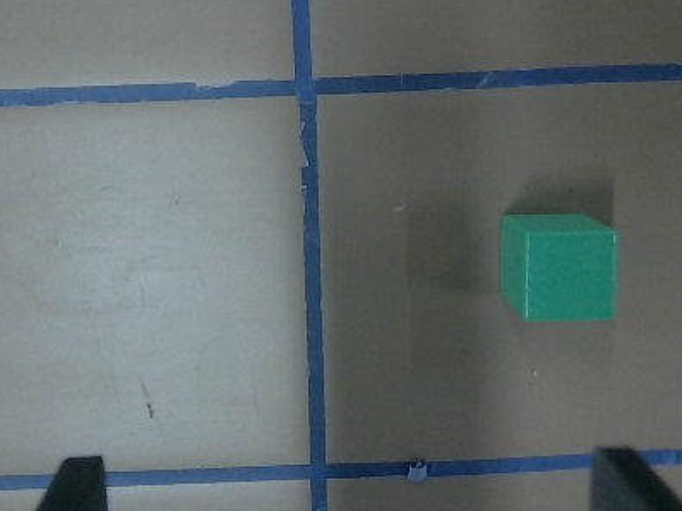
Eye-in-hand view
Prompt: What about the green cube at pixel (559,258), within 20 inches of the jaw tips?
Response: Yes.

